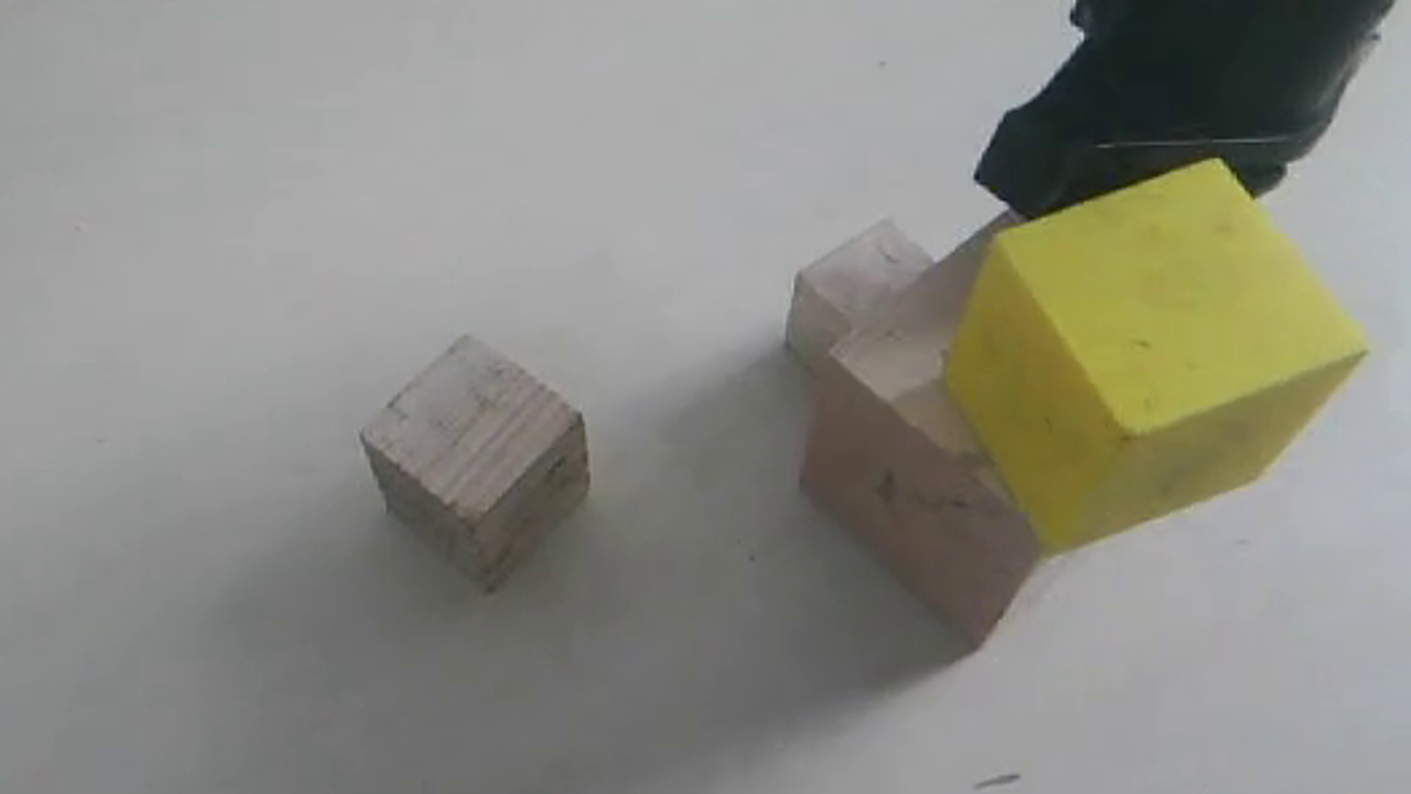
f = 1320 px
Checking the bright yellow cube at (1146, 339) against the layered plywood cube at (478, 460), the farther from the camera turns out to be the layered plywood cube.
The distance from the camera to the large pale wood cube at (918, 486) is 0.379 m.
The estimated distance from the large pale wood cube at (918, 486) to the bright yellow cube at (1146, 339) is 0.099 m.
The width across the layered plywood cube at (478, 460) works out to 0.067 m.
